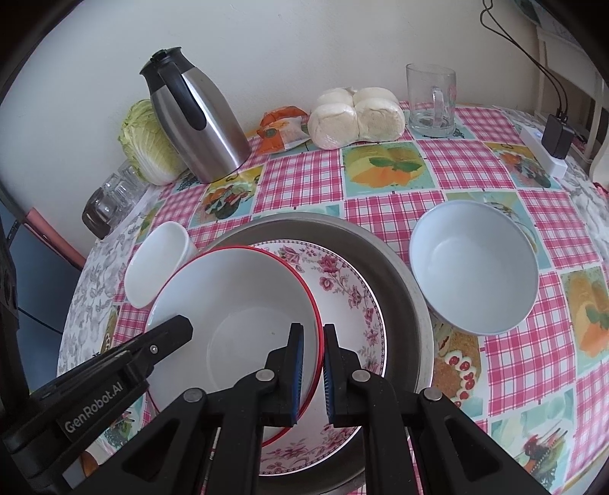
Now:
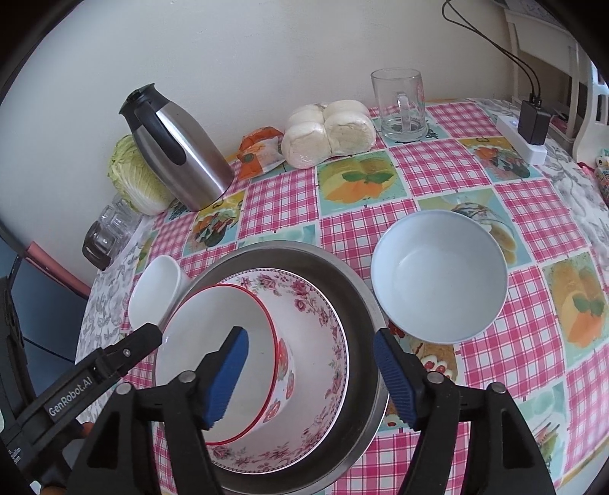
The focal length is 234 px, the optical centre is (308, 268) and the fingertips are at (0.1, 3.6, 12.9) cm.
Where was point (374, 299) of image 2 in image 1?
[415, 282]
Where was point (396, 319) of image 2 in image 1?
[434, 306]
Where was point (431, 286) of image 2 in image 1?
[462, 278]
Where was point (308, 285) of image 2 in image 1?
[340, 260]
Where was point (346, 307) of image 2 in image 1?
[380, 289]
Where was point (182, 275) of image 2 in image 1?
[189, 244]
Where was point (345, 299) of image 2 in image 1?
[379, 280]
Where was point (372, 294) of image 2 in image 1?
[413, 276]
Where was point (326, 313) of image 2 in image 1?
[359, 293]
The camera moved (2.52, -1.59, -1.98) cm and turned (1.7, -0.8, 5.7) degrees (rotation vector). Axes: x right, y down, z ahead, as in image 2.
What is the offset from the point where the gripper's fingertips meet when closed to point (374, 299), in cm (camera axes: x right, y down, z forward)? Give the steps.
Match in image 1: (415, 282)
Lens distortion: too large to triangulate
Depth ~ 15.8 cm
Right of the camera ~ 4.6 cm
Down from the camera ~ 2.2 cm
Offset = (right, down, depth) - fingertips = (4.6, 2.2, 15.8) - (0.1, 3.6, 12.9) = (4.5, -1.4, 2.9) cm
Is that point where the fingertips would close? no
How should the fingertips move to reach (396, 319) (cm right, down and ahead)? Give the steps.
Match in image 1: (434, 306)
Lens distortion: too large to triangulate
Depth ~ 15.5 cm
Right of the camera ~ 6.2 cm
Down from the camera ~ 3.6 cm
Offset = (right, down, depth) - fingertips = (6.2, 3.6, 15.5) - (0.1, 3.6, 12.9) = (6.1, 0.0, 2.6) cm
Is that point where the fingertips would close? no
